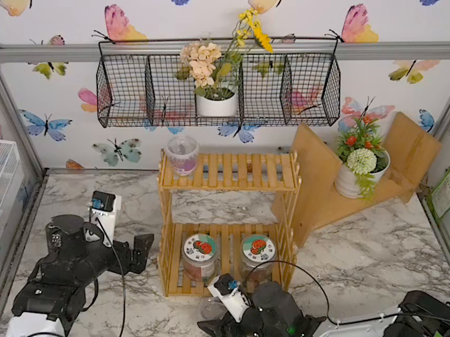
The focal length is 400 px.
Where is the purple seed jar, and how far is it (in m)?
(182, 150), 0.807 m
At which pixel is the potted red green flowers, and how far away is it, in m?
(360, 149), 0.961 m
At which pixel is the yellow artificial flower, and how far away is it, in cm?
(249, 21), 83.4 cm
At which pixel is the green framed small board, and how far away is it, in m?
(449, 191), 1.125 m
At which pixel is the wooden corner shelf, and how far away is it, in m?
(312, 200), 0.962 m
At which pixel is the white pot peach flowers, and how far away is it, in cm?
(213, 70), 84.2 cm
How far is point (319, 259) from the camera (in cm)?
104.3
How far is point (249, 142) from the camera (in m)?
1.180
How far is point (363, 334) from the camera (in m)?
0.563
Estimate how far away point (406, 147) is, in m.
1.071
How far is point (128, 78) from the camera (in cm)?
99.0
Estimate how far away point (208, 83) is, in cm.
85.1
